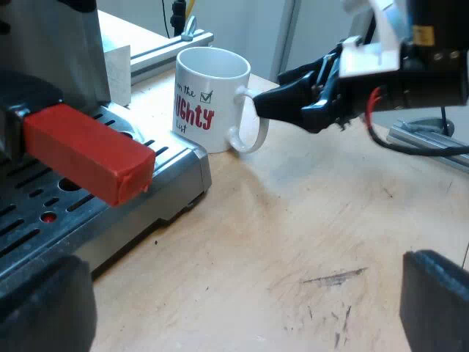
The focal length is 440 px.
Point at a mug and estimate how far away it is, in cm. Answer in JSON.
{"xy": [212, 99], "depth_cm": 46.5}
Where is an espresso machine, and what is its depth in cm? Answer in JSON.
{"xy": [44, 51], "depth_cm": 36.7}
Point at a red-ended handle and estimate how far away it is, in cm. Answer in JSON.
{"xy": [88, 150], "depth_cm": 15.3}
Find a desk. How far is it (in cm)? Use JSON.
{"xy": [315, 220], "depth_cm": 44.7}
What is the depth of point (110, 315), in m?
0.325
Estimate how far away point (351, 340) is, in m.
0.342
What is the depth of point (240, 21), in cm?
141.0
